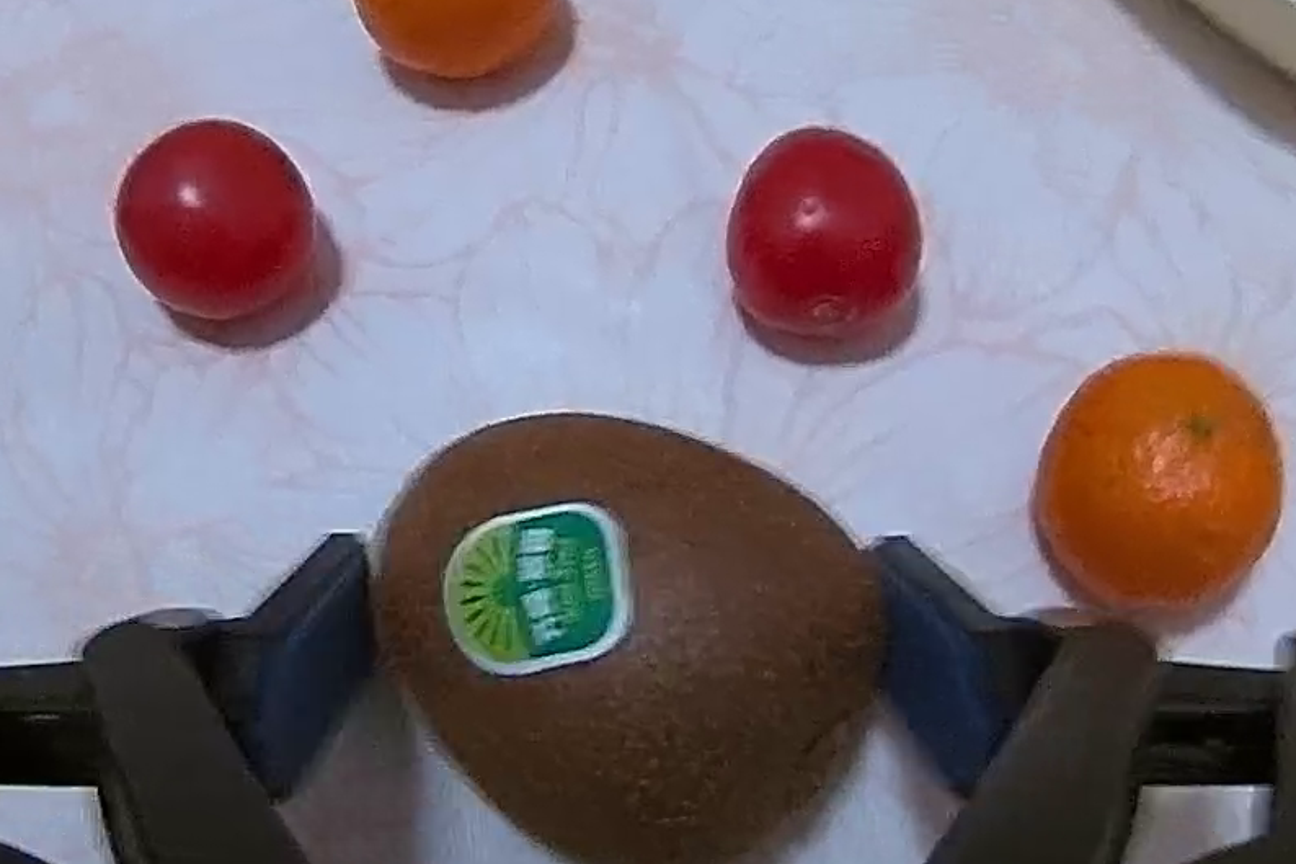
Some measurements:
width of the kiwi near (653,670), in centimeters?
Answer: 5.5 cm.
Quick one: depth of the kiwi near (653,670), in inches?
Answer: 4.4 in.
